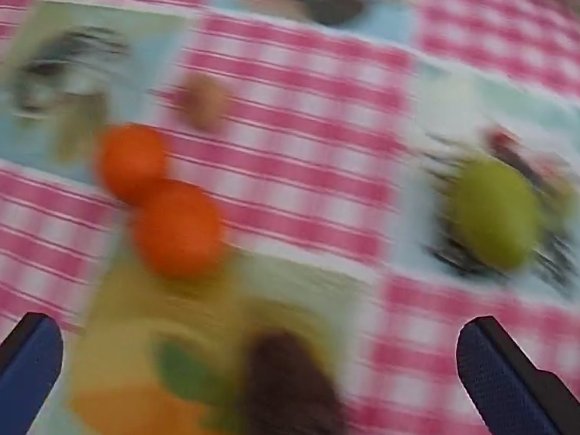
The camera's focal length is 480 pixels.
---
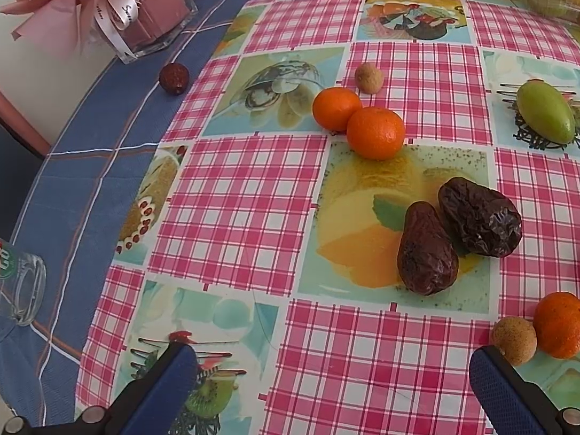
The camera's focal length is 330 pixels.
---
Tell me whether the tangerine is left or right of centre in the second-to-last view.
Left

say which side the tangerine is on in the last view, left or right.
Right

